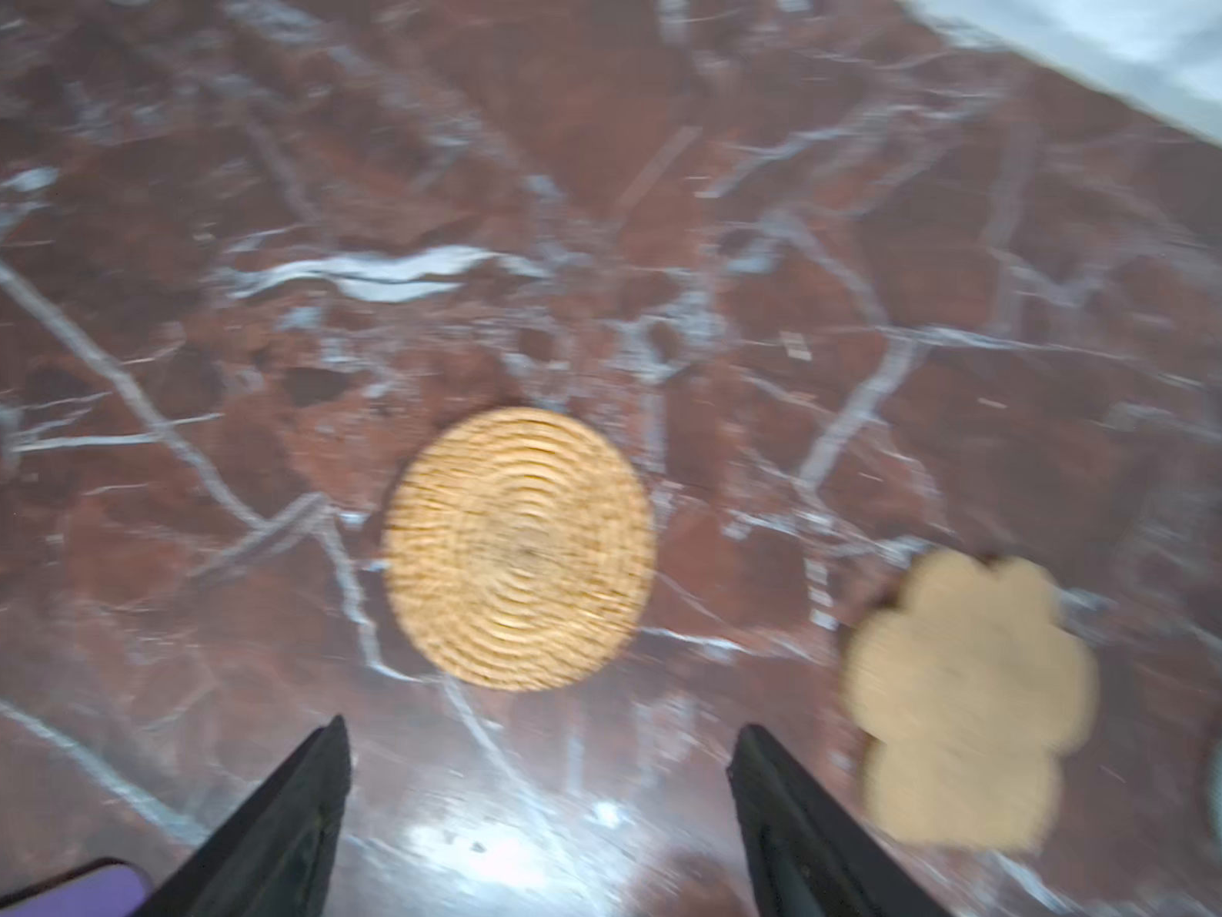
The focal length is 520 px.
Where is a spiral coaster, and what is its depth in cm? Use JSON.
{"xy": [519, 540], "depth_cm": 21.0}
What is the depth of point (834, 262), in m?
0.229
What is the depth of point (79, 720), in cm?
19.6
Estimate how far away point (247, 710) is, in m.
0.203
